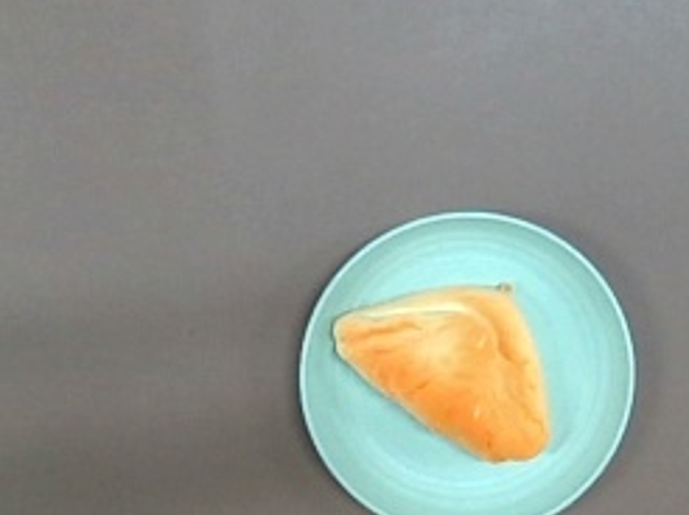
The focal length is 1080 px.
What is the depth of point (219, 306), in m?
0.653
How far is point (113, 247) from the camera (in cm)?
64.8
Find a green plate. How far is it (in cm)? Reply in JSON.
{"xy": [399, 468], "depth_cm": 65.6}
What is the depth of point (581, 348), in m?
0.652
